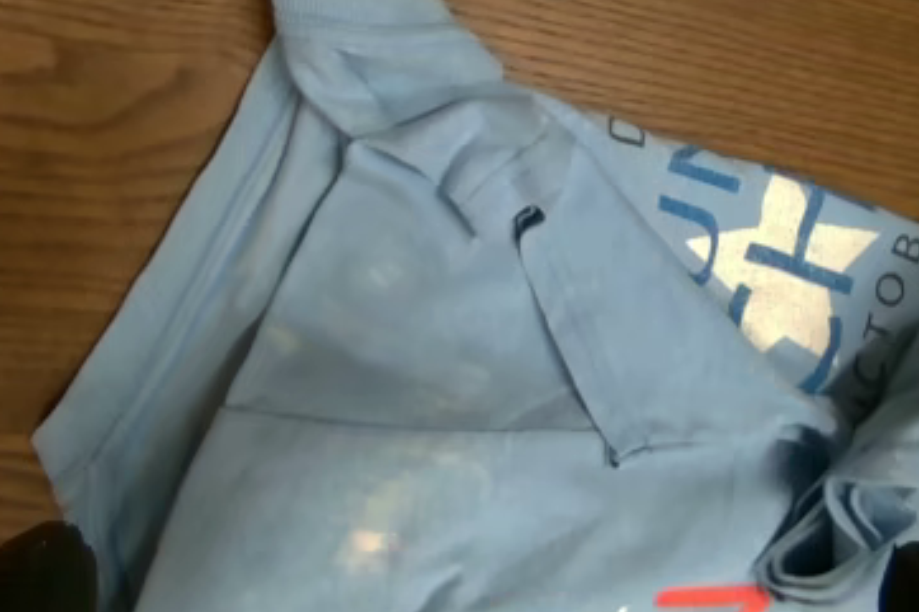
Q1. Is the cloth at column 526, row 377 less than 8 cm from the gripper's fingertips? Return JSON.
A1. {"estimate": false}

